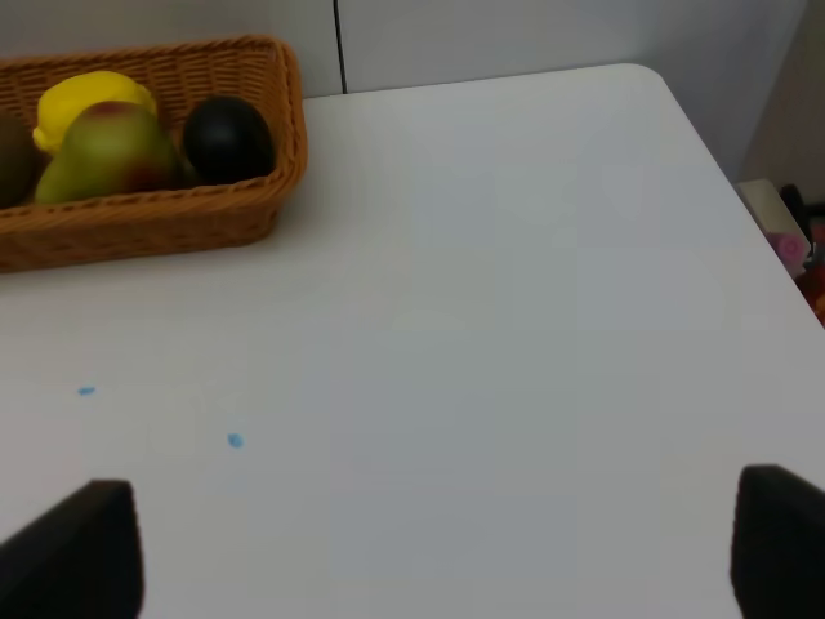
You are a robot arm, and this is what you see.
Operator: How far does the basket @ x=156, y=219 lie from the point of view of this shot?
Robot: 50.8 centimeters
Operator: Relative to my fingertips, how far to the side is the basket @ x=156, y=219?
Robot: 16.9 centimeters to the left
